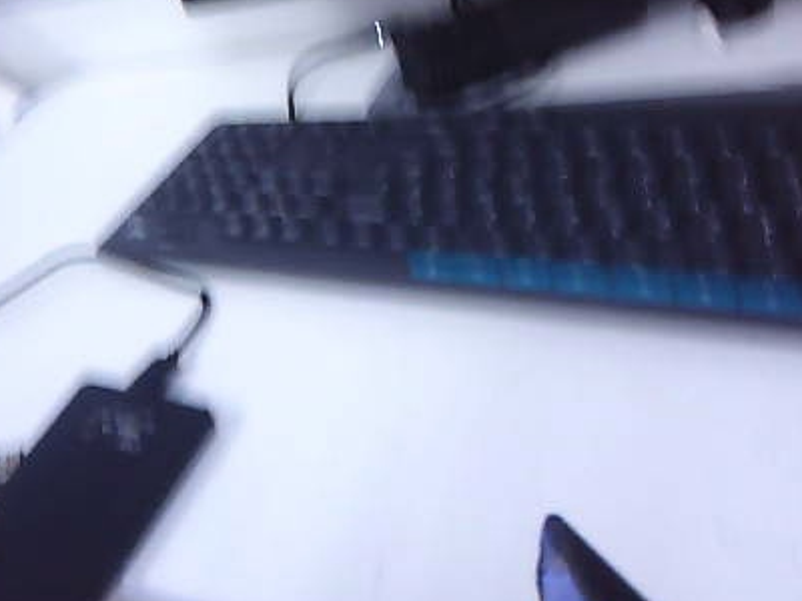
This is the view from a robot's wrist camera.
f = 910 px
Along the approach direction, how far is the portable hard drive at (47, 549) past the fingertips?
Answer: 6.7in
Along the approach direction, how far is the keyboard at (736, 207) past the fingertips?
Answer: 10.0in
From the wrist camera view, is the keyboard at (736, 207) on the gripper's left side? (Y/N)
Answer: N
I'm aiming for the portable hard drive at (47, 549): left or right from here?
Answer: left
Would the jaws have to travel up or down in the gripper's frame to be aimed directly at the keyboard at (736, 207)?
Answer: down
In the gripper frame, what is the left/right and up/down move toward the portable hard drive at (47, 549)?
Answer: left by 3.4in, down by 9.4in
